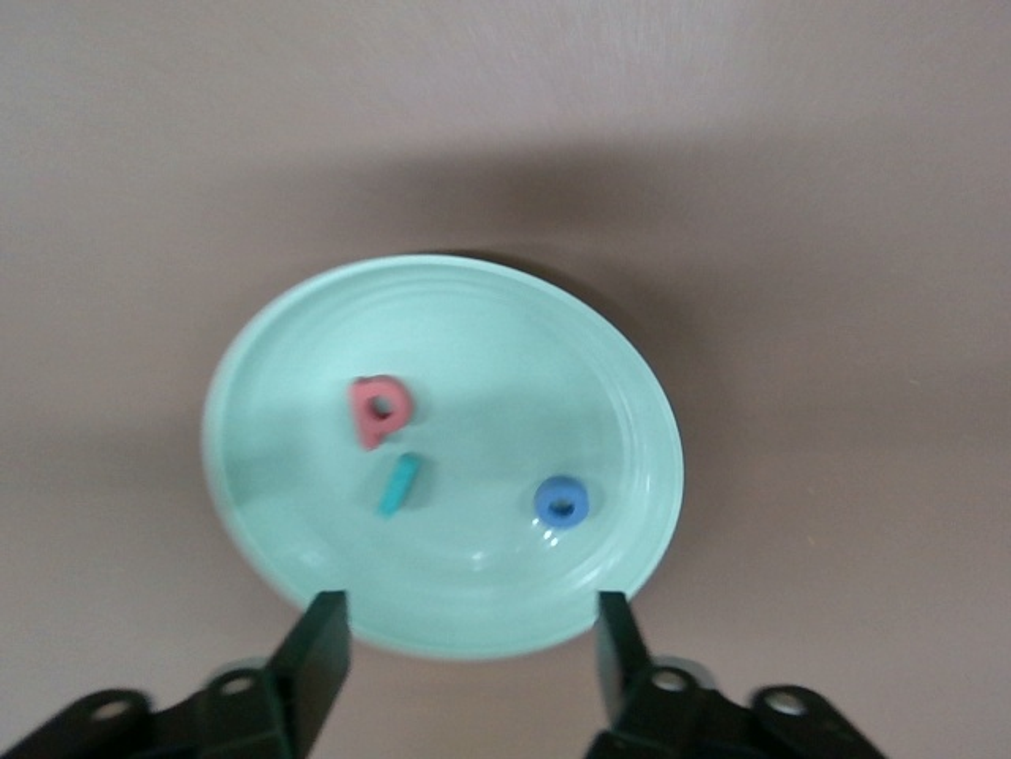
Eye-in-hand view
I'm about to grab the green plate. How wide is it? In cm, please. Roughly is fine. Write numbers in words.
twenty centimetres
